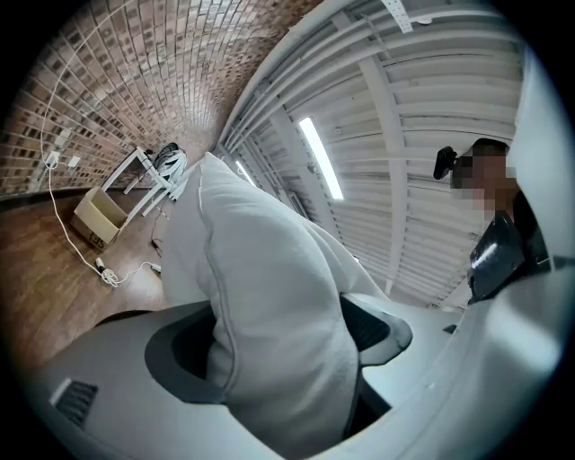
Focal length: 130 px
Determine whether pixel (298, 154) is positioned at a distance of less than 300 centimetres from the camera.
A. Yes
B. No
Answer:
A. Yes
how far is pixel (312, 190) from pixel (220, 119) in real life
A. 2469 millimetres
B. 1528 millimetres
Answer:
A. 2469 millimetres
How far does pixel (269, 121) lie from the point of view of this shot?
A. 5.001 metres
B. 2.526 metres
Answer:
B. 2.526 metres
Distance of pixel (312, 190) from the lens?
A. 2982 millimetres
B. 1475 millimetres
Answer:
A. 2982 millimetres
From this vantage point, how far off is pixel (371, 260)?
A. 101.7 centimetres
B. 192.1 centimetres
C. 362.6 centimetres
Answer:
C. 362.6 centimetres
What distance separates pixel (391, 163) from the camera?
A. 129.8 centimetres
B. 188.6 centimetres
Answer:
A. 129.8 centimetres
